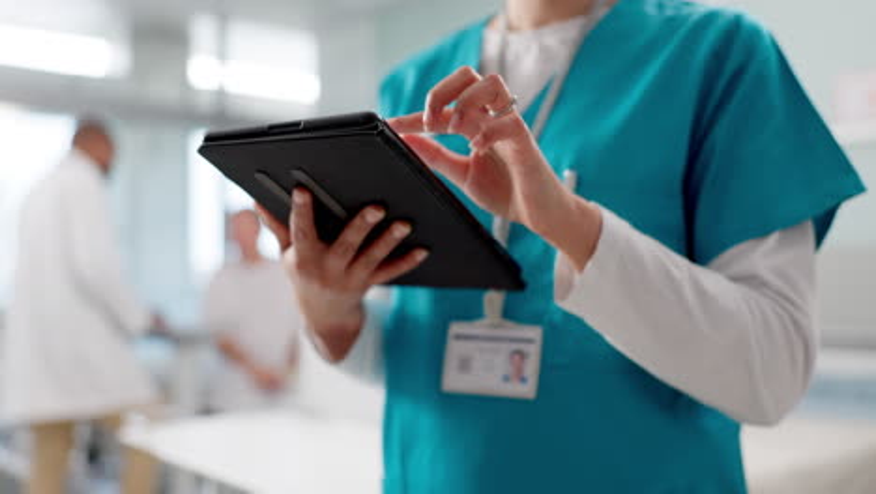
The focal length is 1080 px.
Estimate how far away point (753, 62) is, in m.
0.872
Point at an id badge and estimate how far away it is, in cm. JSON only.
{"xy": [493, 360], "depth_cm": 93.0}
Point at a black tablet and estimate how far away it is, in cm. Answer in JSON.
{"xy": [360, 184], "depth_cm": 81.9}
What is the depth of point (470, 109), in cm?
75.4
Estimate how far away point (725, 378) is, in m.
0.810
